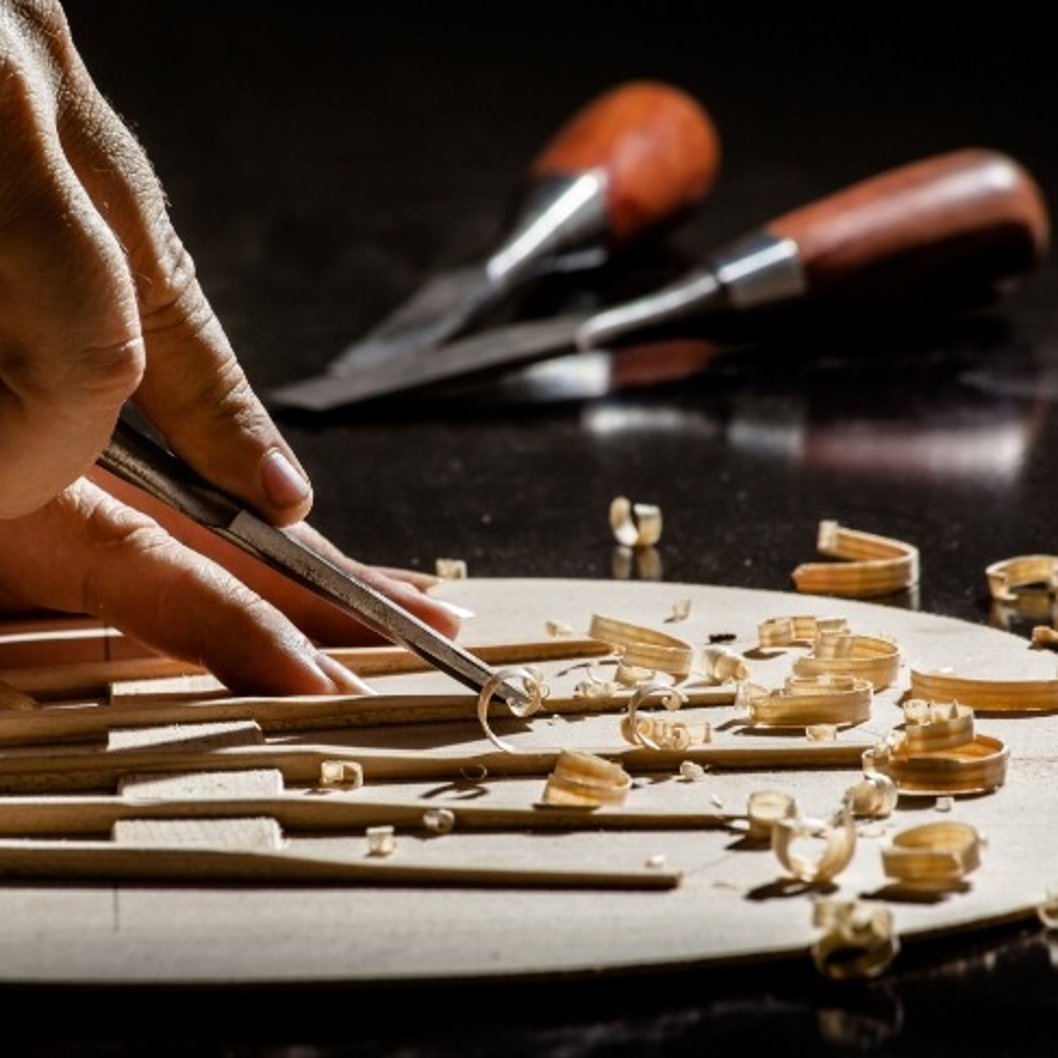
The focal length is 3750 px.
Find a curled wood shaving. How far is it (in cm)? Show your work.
Pixel: (941, 757)
Edge pixels: (863, 757), (1006, 759)
Size in the image = sqrt((1006 - 863)^2 + (759 - 757)^2) = 143 px
True size: about 2.5 cm
Depth = focal length * true size / size in the image = 3750 * 2.5 / 143 = 65.6 cm
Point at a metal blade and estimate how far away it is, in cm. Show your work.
Pixel: (290, 557)
Edge pixels: (111, 444), (524, 704)
Size in the image = sqrt((524 - 111)^2 + (704 - 444)^2) = 488 px
True size: about 9.0 cm
Depth = focal length * true size / size in the image = 3750 * 9.0 / 488 = 69.2 cm
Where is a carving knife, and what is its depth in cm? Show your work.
Pixel: (787, 266)
Edge pixels: (279, 402), (1041, 200)
Size in the image = sqrt((1041 - 279)^2 + (402 - 200)^2) = 788 px
True size: about 21.6 cm
Depth = focal length * true size / size in the image = 3750 * 21.6 / 788 = 102.8 cm
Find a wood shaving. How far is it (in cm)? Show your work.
Pixel: (859, 563)
Edge pixels: (794, 572), (917, 563)
Size in the image = sqrt((917 - 794)^2 + (572 - 563)^2) = 123 px
True size: about 2.7 cm
Depth = focal length * true size / size in the image = 3750 * 2.7 / 123 = 82.3 cm
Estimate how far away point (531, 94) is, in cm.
132.8
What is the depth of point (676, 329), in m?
1.036
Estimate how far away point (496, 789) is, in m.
0.661
